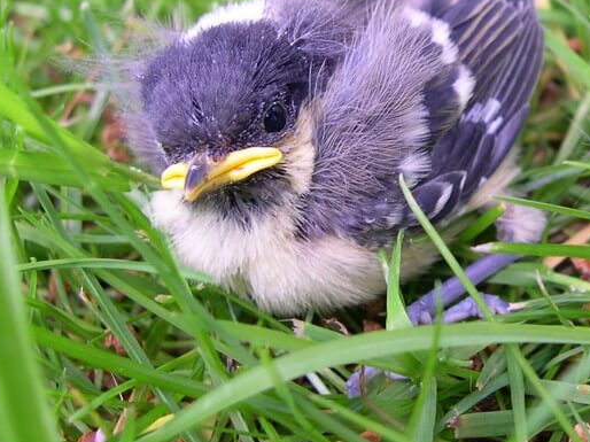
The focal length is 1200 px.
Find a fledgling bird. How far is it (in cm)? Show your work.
Location: (341, 131)
Opposite edges: (152, 214), (541, 41)
Span in pixels = sqrt((541 - 152)^2 + (214 - 41)^2) = 426 px
Real span ≈ 5.3 cm
Depth = focal length * real span / span in pixels = 1200 * 5.3 / 426 = 14.9 cm
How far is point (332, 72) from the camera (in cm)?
15.4
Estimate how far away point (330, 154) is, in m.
0.148
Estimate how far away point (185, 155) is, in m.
0.142
